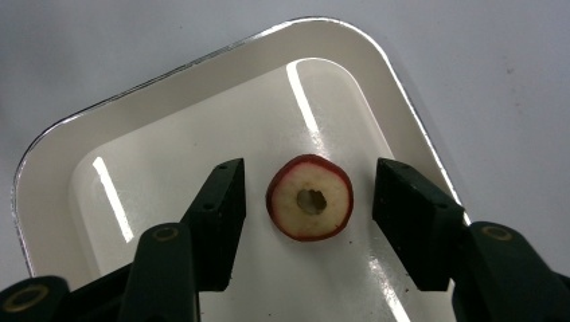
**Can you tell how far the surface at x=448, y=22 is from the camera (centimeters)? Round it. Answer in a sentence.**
Measured from the camera, the surface at x=448, y=22 is 13 centimeters away.

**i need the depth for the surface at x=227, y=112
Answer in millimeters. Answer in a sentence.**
The surface at x=227, y=112 appears at a camera distance of 125 millimeters.

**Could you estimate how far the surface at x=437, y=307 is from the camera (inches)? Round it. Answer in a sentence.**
The range from the camera to the surface at x=437, y=307 is 4 inches.

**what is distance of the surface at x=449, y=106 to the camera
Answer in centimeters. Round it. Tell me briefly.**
The depth of the surface at x=449, y=106 is 12 centimeters.

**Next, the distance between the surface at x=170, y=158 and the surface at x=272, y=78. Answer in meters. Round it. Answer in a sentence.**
The estimated distance from the surface at x=272, y=78 to the surface at x=170, y=158 is 0.06 meters.

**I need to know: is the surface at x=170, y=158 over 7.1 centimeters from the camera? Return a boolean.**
True

